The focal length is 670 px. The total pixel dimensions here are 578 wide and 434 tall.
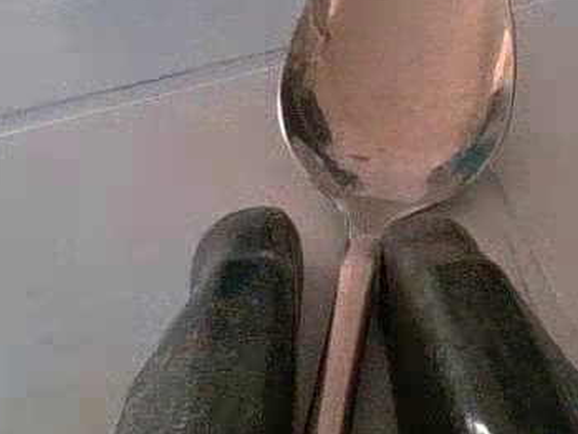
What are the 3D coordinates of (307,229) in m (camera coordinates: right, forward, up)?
(0.003, 0.116, -0.002)

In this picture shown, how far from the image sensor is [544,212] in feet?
0.364

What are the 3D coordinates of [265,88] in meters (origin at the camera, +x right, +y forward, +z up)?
(-0.004, 0.127, 0.024)

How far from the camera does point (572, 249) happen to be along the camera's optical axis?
0.107 m

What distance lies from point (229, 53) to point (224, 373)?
84mm

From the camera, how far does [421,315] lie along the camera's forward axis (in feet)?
0.243

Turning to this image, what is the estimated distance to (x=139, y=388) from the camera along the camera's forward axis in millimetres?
80

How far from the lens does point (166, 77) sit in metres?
0.131

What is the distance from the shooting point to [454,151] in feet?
0.386

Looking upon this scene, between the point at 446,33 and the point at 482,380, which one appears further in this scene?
the point at 446,33

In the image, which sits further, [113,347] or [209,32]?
[209,32]

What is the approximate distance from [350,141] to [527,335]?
0.182 feet

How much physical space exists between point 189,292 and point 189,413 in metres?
0.043

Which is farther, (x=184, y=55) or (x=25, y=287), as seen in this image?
(x=184, y=55)

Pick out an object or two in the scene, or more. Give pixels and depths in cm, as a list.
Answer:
- spoon (398,65): 11.9 cm

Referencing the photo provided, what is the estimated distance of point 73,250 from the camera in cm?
10.8

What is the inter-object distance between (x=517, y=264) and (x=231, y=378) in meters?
0.059

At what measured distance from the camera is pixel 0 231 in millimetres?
111
